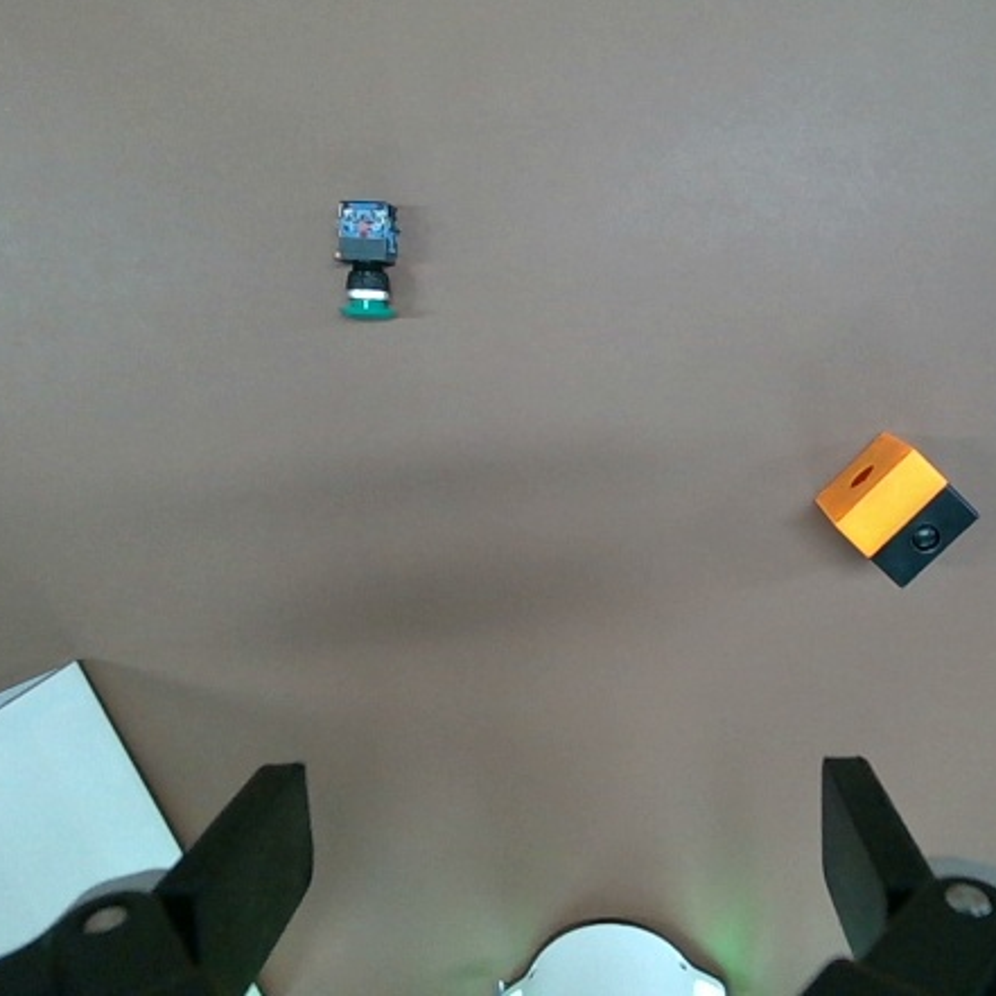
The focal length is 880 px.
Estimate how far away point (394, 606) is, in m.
0.676
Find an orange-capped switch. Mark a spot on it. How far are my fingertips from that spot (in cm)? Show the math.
Where the fingertips would meet: pixel (566, 775), depth ≈ 16.4 cm
Orange-capped switch: pixel (893, 500), depth ≈ 57.2 cm
Ahead = object depth − fingertip depth = 57.2 − 16.4 = 40.8 cm
Right of the fingertips ≈ 18.7 cm
Down from the fingertips ≈ -3.2 cm
Distance = √(ahead² + right² + down²) = √(40.8² + 18.7² + (-3.2)²) = 45.0 cm
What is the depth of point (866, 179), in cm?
60.7
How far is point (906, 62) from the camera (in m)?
0.591
